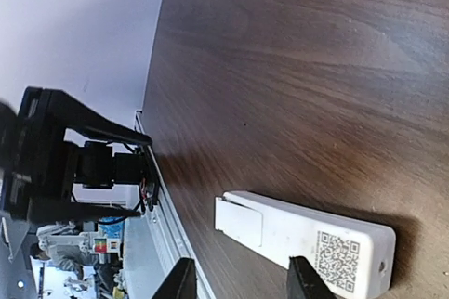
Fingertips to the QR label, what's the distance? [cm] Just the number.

6.3

